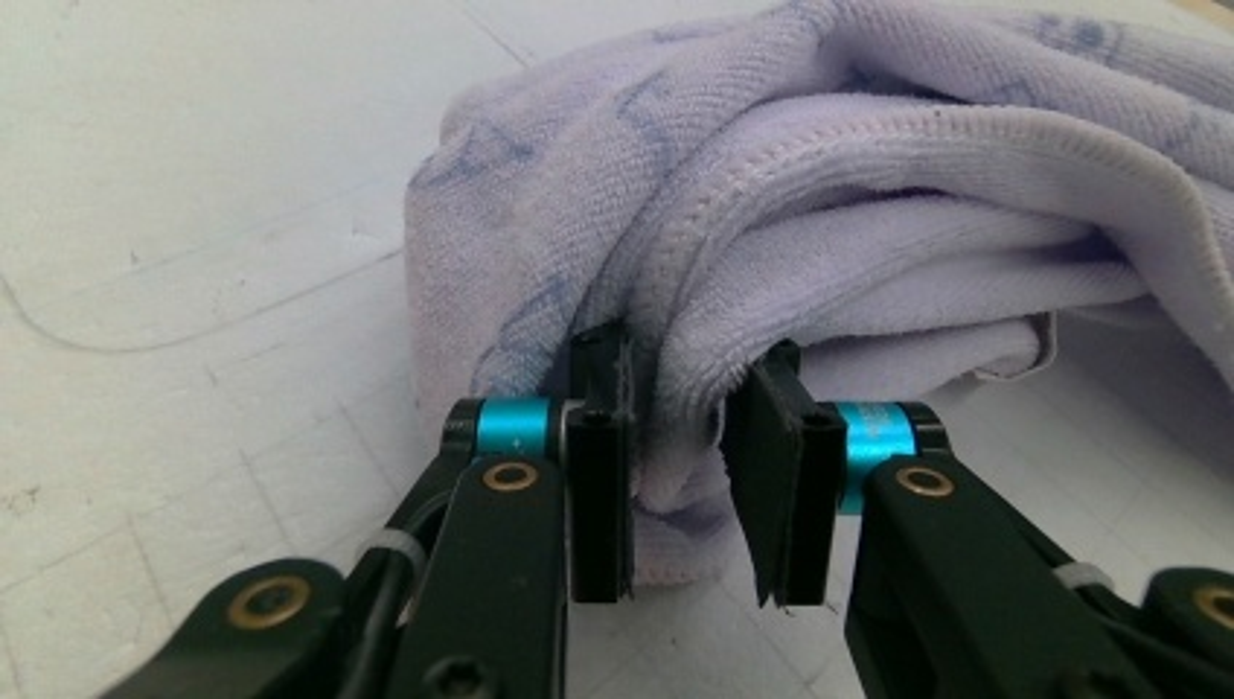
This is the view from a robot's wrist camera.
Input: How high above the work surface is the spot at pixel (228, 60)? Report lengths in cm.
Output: 0.0 centimetres
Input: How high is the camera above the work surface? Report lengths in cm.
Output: 12.0 centimetres
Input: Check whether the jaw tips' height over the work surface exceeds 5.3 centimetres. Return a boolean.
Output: false
